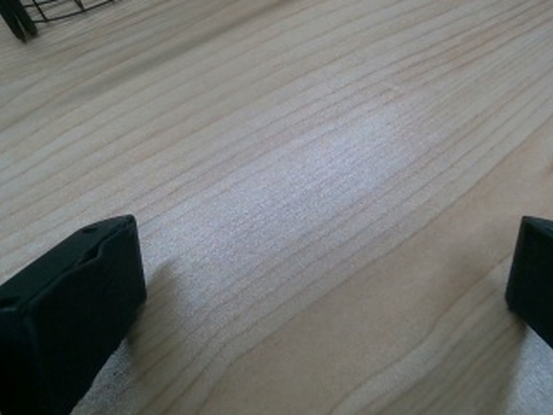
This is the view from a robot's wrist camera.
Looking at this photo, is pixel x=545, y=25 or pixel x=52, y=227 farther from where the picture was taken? pixel x=545, y=25
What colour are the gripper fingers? Black.
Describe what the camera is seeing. The view shows a mostly bare, light wood-grain surface with a soft patch of reflected light in the middle. Two dark gripper fingers come in from the left and right edges. Part of a dark wire object is visible in the top left corner.
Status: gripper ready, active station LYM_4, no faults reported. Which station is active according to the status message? LYM_4
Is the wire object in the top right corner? No, it's in the top left corner.
